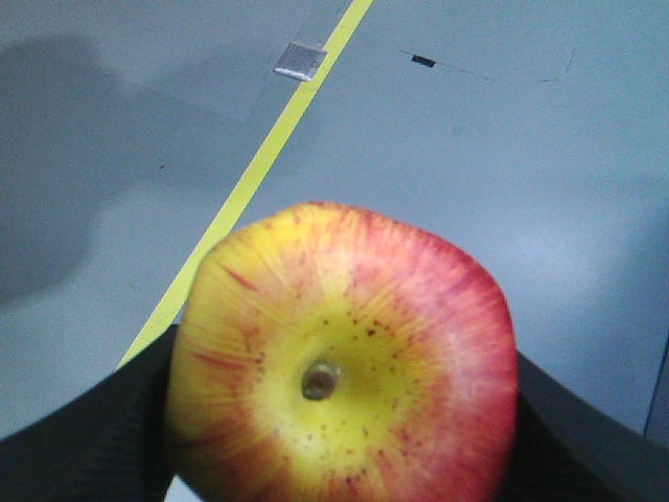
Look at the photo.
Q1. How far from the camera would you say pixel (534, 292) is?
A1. 1.062 metres

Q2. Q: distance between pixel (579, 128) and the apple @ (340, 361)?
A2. 1.290 metres

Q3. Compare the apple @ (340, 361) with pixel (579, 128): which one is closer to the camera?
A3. The apple @ (340, 361)

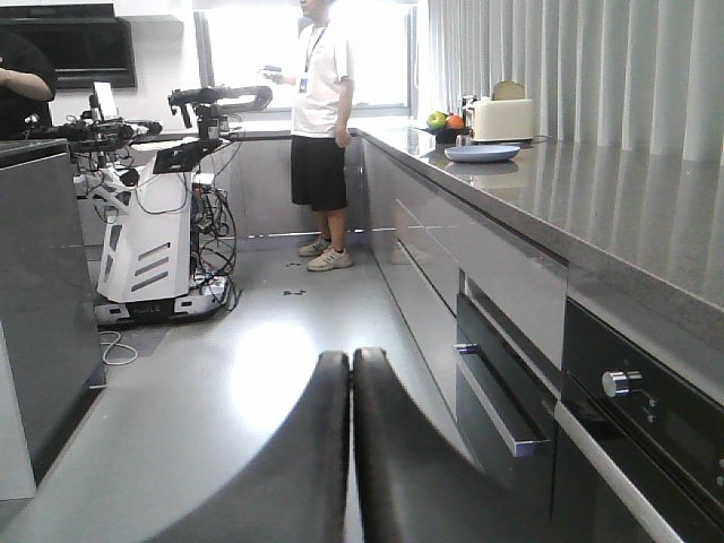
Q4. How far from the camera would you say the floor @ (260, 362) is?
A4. 2.162 metres

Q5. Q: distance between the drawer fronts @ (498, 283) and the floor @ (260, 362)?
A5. 1.266 metres

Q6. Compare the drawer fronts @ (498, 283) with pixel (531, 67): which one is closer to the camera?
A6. The drawer fronts @ (498, 283)

